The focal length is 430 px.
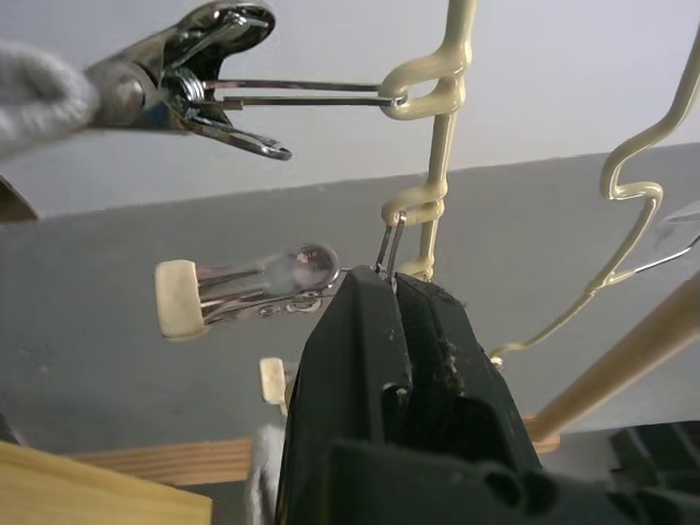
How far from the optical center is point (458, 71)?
11.5 centimetres

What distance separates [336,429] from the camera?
6.2 cm

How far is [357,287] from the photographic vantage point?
0.082 metres

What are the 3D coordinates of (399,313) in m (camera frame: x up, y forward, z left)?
(-0.010, 0.084, -0.010)

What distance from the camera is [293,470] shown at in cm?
6.3

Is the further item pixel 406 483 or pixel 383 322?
pixel 383 322

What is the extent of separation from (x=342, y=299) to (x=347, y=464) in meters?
0.039

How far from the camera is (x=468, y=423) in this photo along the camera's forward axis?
6.5 cm

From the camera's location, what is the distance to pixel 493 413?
0.206 ft

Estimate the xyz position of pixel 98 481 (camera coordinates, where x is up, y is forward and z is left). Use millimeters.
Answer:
(-155, 298, 176)

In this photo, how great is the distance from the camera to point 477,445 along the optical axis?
0.063m

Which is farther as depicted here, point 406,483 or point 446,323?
point 446,323

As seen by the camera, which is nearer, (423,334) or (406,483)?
(406,483)

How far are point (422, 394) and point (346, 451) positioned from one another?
0.88 inches

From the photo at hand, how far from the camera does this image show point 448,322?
0.249 ft

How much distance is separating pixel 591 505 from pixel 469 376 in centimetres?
2.2

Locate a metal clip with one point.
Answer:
(253, 284)
